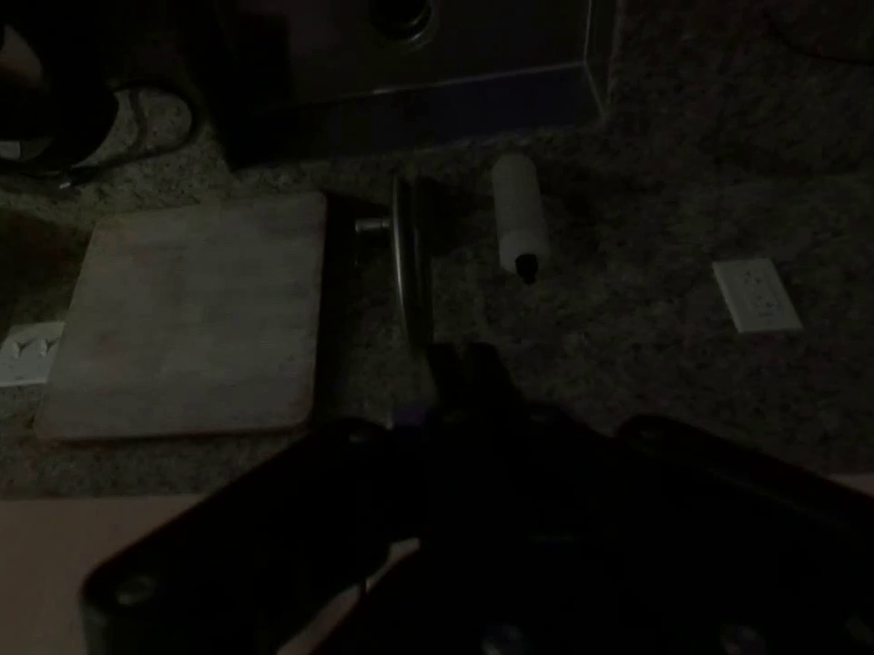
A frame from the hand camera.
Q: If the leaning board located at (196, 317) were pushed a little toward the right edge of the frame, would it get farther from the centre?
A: no
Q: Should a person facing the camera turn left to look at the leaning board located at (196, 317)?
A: no
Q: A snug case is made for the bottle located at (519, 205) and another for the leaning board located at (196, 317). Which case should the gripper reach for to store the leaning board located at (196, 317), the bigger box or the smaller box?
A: the bigger box
